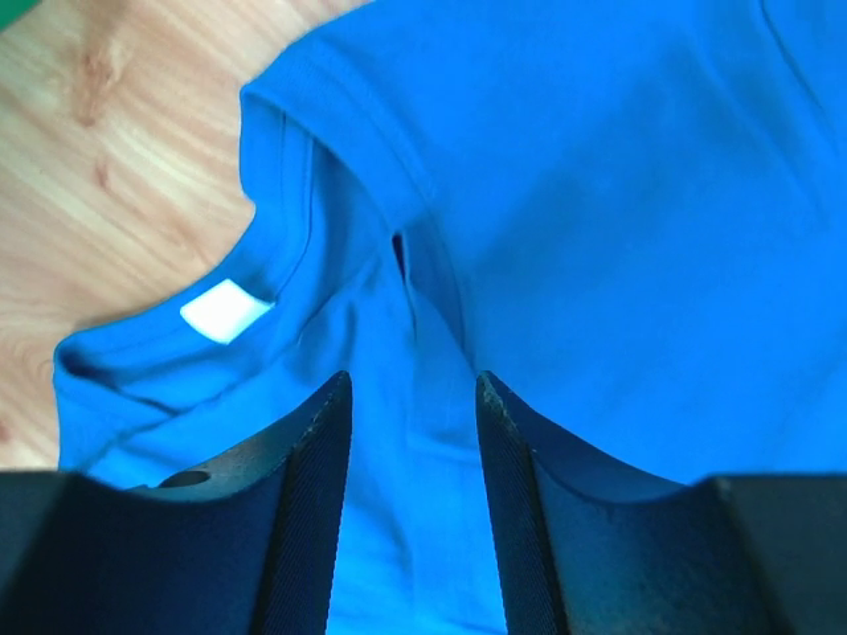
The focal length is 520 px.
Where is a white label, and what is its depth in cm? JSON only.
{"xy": [225, 314], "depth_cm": 18.1}
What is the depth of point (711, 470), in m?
0.184
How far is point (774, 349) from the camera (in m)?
0.165
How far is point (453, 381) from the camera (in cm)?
18.1
